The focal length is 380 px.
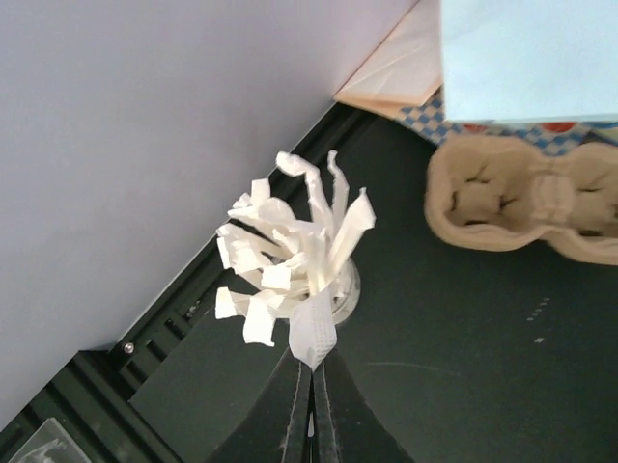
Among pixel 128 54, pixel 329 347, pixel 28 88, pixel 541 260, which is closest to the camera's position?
pixel 329 347

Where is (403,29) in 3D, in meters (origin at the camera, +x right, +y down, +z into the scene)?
(0.121, -0.267, 0.490)

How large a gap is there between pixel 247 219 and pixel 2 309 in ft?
0.769

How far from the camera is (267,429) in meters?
0.055

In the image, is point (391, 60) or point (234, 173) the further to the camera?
point (391, 60)

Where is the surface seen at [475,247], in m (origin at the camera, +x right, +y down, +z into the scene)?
(0.151, 0.012, 0.344)

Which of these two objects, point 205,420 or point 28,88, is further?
point 205,420

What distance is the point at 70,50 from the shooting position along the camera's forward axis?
0.680ft

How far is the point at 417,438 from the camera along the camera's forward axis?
34.7cm

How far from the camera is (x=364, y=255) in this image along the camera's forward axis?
40.1 cm

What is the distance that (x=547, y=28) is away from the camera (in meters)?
0.363

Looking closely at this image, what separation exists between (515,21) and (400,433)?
41.2cm

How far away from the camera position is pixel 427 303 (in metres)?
0.381

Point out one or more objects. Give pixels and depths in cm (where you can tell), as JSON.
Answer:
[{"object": "cardboard cup carrier", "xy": [526, 203], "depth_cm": 34.2}, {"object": "blue bag", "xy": [526, 58], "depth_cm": 36.7}, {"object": "clear cup", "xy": [346, 289]}]

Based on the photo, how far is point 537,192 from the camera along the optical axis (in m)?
0.335

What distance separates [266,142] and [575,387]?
0.392 metres

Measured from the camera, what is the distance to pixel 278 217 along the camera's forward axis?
17.9 cm

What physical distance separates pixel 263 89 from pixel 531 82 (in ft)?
0.859
